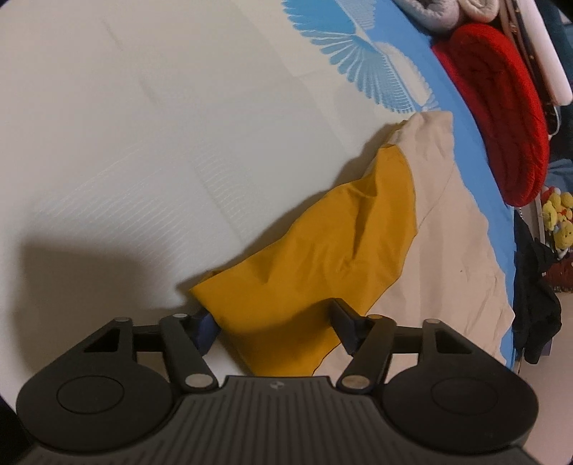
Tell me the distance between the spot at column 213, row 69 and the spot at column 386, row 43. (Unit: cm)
36.3

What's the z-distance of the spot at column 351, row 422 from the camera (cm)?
4.5

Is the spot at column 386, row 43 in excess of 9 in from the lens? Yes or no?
yes

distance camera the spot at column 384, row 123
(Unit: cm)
29.5

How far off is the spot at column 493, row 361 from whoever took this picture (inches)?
2.2

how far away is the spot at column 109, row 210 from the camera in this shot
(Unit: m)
0.135

